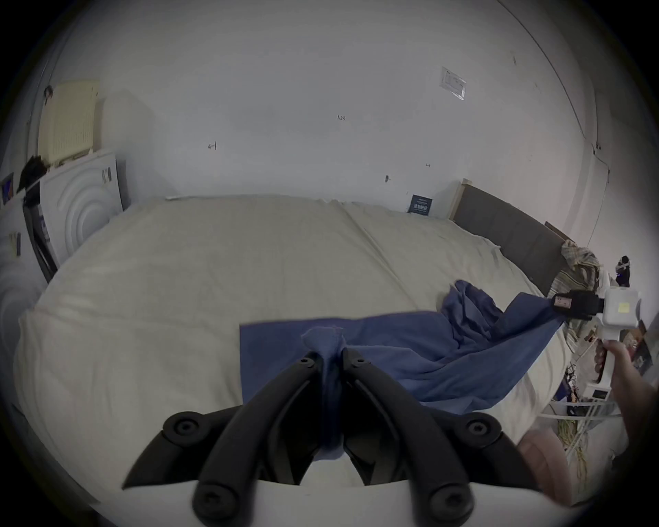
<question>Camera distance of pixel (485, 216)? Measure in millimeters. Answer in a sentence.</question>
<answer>Pixel (485, 216) has a depth from the camera of 930 millimeters.</answer>
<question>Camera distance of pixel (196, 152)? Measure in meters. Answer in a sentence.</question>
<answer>Pixel (196, 152) is at a depth of 0.753 meters.</answer>
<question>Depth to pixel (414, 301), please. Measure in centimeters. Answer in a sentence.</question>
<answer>From the viewpoint of this photo, pixel (414, 301) is 43.8 centimeters away.</answer>
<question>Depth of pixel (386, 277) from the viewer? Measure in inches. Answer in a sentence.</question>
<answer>The camera sees pixel (386, 277) at a depth of 19.7 inches.</answer>
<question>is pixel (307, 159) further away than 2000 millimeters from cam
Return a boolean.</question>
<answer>false</answer>
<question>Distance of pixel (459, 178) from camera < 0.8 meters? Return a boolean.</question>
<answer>false</answer>
